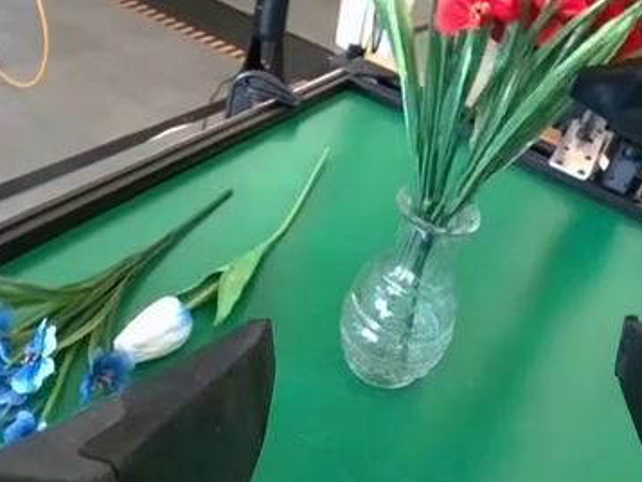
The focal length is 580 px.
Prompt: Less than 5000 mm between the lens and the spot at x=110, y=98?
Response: Yes.

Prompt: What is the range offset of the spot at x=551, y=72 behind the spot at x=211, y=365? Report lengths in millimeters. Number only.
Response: 165

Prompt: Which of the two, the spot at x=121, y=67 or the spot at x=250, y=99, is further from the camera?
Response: spot at x=121, y=67

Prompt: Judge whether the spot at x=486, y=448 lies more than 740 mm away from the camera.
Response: No.

